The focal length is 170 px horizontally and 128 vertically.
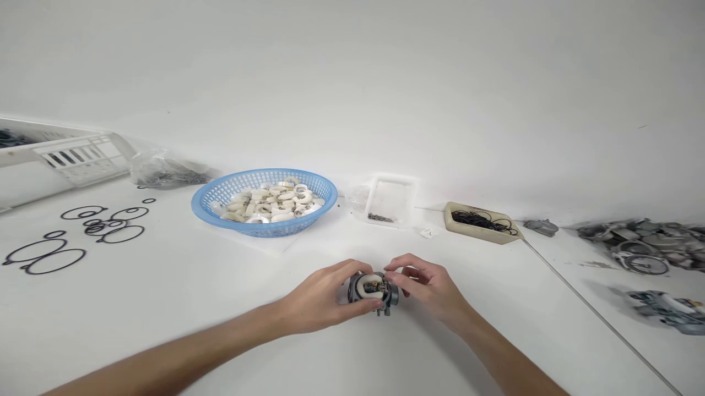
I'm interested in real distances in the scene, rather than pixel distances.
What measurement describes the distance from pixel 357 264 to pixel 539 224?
613 millimetres

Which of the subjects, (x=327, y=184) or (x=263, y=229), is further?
(x=327, y=184)

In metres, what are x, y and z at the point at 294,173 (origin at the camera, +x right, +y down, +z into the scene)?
(-0.176, -0.090, 0.496)

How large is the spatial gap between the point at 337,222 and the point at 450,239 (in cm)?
29.1

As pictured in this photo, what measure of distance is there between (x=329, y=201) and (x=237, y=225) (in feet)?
0.565

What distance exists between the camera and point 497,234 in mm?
443

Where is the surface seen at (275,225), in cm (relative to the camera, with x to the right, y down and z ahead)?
(-14.6, 6.7, 31.1)

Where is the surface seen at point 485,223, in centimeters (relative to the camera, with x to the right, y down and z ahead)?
(36.1, 9.9, 48.7)

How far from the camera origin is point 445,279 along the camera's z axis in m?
0.239

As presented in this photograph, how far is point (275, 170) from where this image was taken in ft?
1.601

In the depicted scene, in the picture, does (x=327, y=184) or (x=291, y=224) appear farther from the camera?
(x=327, y=184)

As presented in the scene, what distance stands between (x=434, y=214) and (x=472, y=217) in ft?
0.328

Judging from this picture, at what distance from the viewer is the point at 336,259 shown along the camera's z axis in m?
0.352

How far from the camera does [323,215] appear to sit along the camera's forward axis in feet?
1.532

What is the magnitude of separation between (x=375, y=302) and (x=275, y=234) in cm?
24.0

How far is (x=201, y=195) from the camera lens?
0.340 metres

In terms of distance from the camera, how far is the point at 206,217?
29.1cm

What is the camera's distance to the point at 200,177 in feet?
1.709

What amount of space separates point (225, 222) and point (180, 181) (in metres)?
0.367

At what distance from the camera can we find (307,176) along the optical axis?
0.491 meters
